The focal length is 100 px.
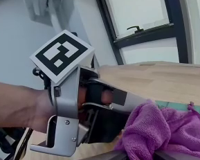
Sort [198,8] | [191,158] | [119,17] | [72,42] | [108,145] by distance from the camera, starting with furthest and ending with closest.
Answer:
[119,17]
[198,8]
[108,145]
[72,42]
[191,158]

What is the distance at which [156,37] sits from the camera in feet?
2.571

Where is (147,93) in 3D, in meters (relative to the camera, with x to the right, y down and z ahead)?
(0.132, 0.036, 0.279)

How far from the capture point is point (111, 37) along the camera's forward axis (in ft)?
4.519

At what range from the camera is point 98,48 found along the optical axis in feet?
4.469

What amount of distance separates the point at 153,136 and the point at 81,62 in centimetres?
11.3

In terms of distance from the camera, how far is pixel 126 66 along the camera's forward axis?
27.56 inches

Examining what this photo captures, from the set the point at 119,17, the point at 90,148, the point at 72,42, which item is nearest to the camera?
the point at 72,42

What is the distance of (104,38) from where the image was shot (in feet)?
4.493

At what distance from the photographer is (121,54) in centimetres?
139.6

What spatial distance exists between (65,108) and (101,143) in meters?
0.123

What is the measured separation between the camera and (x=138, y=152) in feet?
0.232

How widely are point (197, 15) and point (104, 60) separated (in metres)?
1.115

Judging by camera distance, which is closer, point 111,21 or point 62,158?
point 62,158

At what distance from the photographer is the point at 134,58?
3.964ft

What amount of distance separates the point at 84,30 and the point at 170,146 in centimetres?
140.8

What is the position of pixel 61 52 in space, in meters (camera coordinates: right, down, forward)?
(-0.047, -0.033, 0.136)

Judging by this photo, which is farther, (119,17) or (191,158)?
(119,17)

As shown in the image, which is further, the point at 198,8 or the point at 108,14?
the point at 108,14

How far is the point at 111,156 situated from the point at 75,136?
61 mm

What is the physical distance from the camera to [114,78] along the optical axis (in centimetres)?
55.0

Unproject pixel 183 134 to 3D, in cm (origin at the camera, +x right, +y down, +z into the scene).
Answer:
(7.8, 5.3, 7.0)

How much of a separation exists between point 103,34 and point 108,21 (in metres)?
0.167
